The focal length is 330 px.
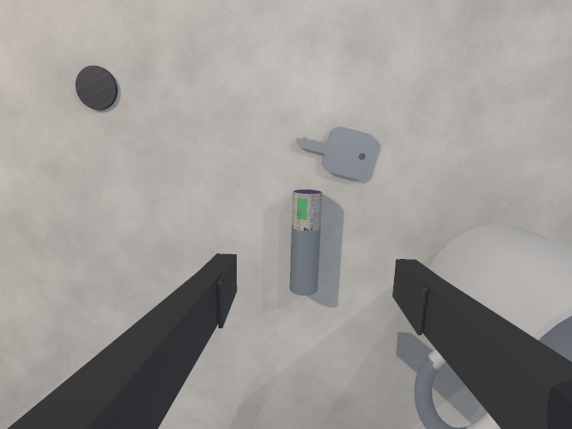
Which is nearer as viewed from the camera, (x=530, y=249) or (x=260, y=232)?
(x=530, y=249)

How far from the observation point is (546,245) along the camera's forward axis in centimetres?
16.5

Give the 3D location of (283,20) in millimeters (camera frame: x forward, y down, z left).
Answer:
(187, -111, 2)

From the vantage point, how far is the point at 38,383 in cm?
25.6

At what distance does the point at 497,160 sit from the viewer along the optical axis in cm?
19.7

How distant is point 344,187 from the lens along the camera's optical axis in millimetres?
206

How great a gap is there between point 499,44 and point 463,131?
1.93 inches

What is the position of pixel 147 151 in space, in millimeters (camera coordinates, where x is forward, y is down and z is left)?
(209, -40, 89)

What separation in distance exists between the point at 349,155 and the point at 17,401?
321mm

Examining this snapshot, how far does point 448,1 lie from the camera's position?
0.180m

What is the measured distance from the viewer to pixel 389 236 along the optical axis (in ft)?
0.694

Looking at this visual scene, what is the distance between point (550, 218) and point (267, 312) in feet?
0.630

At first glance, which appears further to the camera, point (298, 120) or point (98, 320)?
point (98, 320)

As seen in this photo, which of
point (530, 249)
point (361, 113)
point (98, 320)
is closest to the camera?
point (530, 249)

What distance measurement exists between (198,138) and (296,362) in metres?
0.171

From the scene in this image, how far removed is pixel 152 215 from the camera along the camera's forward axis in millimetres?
218

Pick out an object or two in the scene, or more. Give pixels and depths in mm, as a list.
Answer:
- battery [305, 241]: 197 mm
- mug [509, 288]: 147 mm
- coin [96, 87]: 200 mm
- key [343, 151]: 198 mm

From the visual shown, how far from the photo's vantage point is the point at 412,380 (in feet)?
0.770
